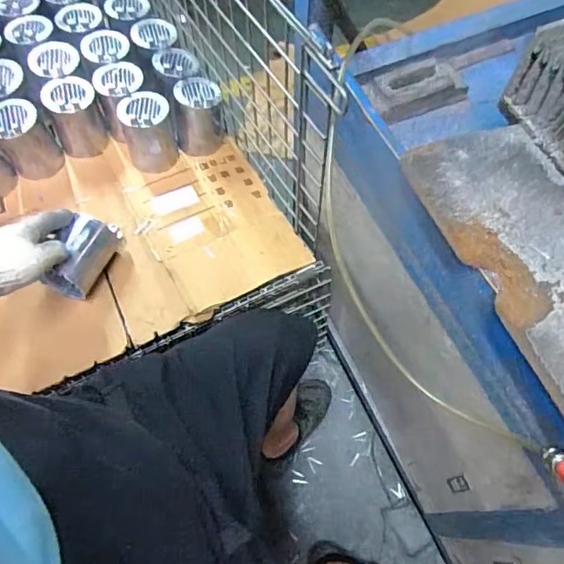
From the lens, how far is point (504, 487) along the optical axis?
2.024ft

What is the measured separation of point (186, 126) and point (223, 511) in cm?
71.7

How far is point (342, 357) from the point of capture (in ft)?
3.80

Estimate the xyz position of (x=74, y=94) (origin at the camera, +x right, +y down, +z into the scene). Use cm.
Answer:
(-37.4, -33.8, 87.2)

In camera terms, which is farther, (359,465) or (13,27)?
(359,465)

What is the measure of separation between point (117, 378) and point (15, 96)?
0.57 meters

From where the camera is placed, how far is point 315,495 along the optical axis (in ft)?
3.74

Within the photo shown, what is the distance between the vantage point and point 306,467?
1.18 meters

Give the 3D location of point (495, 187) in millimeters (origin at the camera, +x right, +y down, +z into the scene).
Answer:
(235, -103, 523)

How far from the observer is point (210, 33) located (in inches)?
33.60

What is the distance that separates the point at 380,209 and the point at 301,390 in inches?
27.81

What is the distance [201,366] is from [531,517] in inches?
18.02

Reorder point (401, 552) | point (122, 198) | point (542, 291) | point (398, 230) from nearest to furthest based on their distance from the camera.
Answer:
point (542, 291), point (398, 230), point (122, 198), point (401, 552)

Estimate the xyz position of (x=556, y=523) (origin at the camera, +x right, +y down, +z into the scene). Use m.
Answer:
(0.309, 0.272, 0.521)

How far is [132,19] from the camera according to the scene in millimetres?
960

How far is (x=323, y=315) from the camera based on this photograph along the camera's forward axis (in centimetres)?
104.2

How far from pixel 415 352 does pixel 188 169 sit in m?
0.55

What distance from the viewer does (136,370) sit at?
2.077ft

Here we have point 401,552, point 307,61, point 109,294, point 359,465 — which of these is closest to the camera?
point 307,61

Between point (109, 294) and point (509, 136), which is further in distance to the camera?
point (109, 294)

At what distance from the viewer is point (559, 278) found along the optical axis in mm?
467

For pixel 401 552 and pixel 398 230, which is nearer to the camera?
pixel 398 230

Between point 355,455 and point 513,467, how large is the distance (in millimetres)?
651
